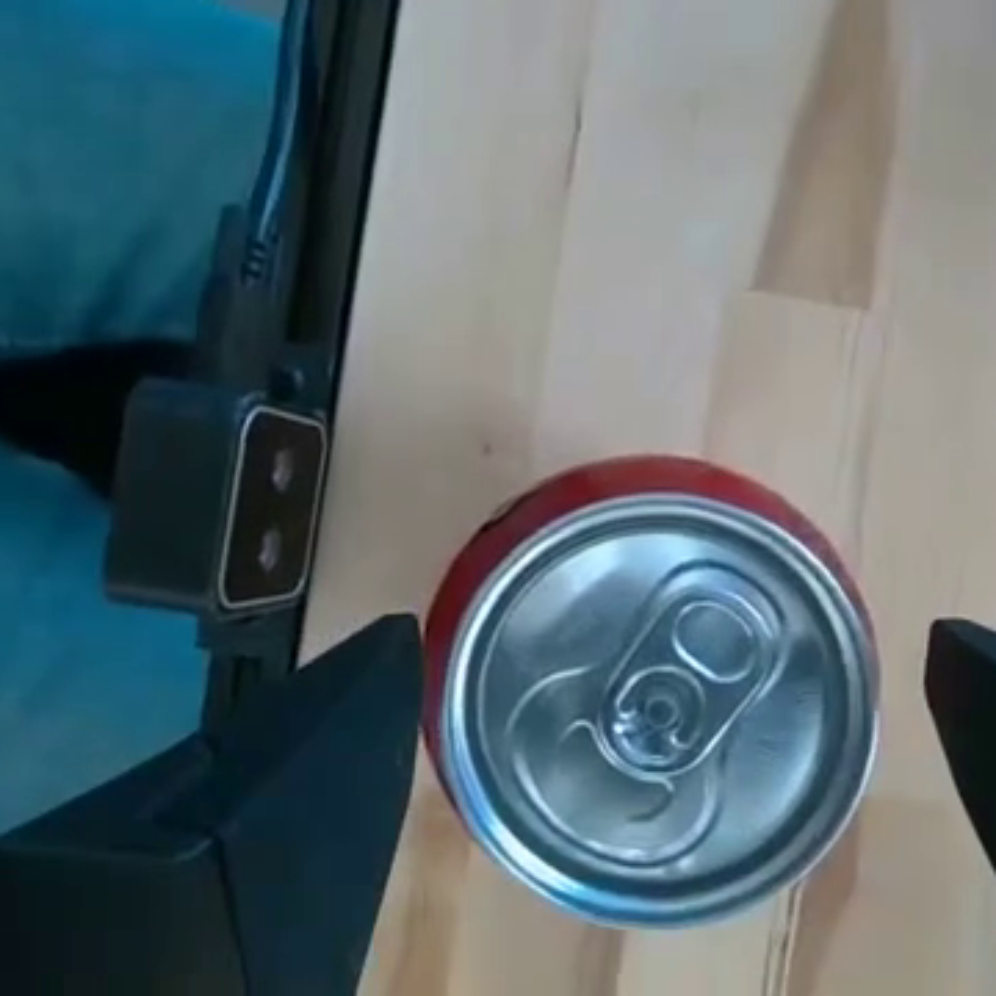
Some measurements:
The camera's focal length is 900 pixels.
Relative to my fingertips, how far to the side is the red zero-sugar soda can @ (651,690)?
left 6mm

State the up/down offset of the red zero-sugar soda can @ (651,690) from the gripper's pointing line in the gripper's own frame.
down 5mm

